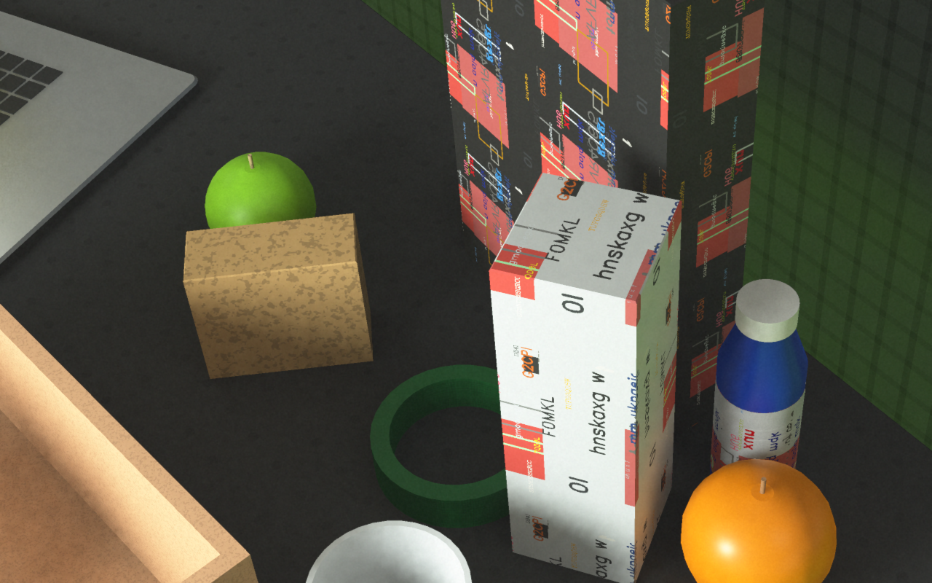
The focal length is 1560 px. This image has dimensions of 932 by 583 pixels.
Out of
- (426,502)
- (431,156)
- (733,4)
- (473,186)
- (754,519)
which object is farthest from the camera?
(431,156)

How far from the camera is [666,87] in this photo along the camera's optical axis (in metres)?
0.697

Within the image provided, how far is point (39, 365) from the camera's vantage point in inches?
30.87

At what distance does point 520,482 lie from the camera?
0.781 metres

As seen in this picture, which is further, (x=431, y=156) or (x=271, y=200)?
(x=431, y=156)

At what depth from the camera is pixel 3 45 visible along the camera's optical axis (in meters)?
1.173

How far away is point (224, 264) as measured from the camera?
88.2cm

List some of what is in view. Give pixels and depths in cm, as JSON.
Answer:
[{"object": "bottle", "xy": [760, 379], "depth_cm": 76.3}]

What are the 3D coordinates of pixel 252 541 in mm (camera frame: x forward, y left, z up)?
(846, 116, -135)

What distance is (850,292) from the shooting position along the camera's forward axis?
1054mm

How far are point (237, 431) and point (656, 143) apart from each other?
1.047 feet

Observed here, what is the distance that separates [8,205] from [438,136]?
293 millimetres

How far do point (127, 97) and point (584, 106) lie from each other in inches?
18.10

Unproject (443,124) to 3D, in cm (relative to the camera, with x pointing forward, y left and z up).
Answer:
(108.8, 1.5, 11.6)

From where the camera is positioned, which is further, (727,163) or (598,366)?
(727,163)

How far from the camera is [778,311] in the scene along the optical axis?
0.747 meters

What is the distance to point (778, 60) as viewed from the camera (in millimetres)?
1001

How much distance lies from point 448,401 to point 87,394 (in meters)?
0.221
